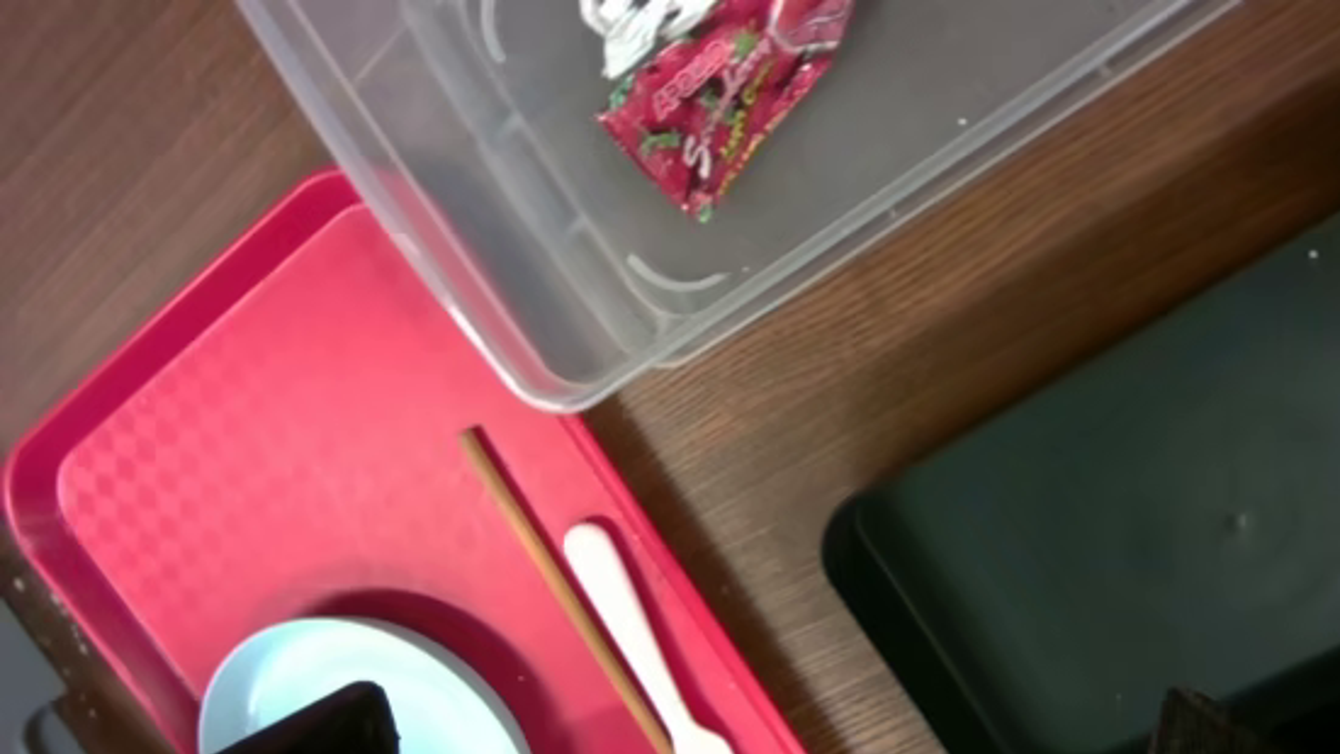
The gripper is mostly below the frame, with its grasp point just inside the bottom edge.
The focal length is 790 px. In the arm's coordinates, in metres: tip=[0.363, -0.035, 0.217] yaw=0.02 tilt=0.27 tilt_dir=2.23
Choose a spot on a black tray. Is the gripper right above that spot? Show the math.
Black tray: pixel (1246, 521)
Where the gripper would land: (866, 405)
Error right in the image ≈ 0.143 m
Error up in the image ≈ -0.039 m
Image right, in the arm's axes = (cos(yaw), sin(yaw)) = (cos(0.02), sin(0.02)) = (1.000, 0.020)
Image up, in the arm's axes = (-sin(yaw), cos(yaw)) = (-0.020, 1.000)
Move = error right * image right + error up * image up = 0.143 * (1.000, 0.020) + (-0.039) * (-0.020, 1.000) = (0.144, -0.036) m
New position = tip + move = (0.363, -0.035) + (0.144, -0.036) = (0.507, -0.071) m
Distance to move = sqrt(0.144^2 + (-0.036)^2) = 0.148 m
Lined up (within 0.02 m)? 0.148 >= 0.02, so no
